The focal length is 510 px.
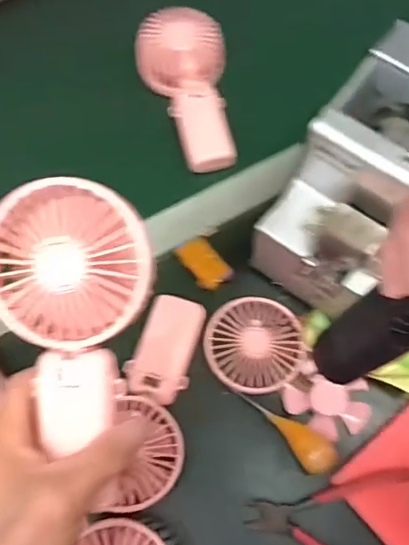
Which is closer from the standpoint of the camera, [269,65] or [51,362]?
[51,362]

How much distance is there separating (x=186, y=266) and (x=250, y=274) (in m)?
0.063

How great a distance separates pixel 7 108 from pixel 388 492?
710 mm

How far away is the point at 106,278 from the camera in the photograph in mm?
268

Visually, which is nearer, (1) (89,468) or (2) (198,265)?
(1) (89,468)

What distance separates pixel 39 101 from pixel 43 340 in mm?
614

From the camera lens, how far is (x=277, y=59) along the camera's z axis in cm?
70.7

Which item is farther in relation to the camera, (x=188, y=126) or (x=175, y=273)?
(x=188, y=126)

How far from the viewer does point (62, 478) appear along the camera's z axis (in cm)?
25.5

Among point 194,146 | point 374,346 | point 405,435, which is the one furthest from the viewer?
point 194,146

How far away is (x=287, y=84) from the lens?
2.275 feet

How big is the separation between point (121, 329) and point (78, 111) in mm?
632

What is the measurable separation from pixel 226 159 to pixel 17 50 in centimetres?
41.5

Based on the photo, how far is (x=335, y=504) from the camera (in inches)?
15.99

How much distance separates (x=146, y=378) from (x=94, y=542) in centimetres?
13.2

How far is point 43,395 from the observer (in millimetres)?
282

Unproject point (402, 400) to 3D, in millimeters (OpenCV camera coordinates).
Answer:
(176, 114, 443)

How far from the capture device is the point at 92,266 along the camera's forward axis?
10.57 inches

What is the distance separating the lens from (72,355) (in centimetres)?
28.3

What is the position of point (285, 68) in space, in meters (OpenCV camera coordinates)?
(0.105, -0.263, 0.699)

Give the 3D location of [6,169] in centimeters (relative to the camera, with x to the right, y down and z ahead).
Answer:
(-30.3, -15.4, 79.3)

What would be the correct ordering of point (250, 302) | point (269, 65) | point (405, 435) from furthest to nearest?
point (269, 65) → point (250, 302) → point (405, 435)

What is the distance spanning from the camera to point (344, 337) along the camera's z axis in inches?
10.55
